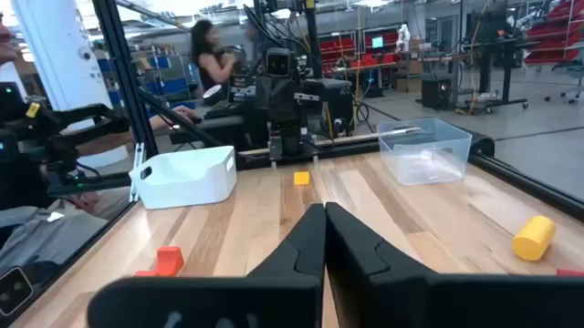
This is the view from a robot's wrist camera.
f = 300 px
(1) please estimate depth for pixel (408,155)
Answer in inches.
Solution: That's 21.3 inches.
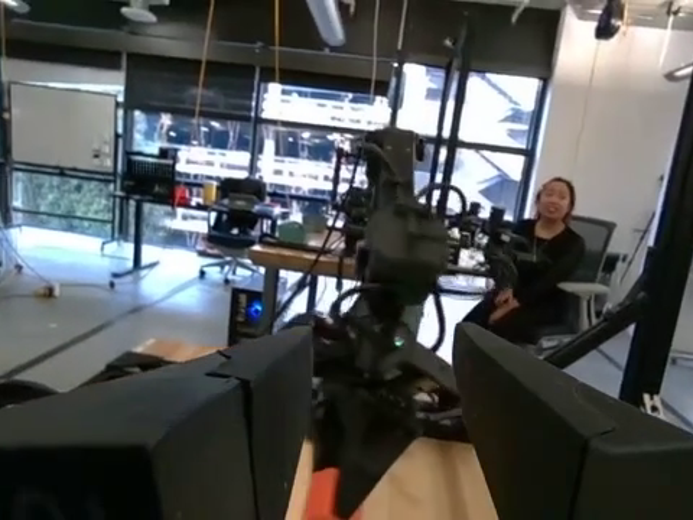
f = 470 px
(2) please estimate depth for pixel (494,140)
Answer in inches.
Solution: That's 173.6 inches.
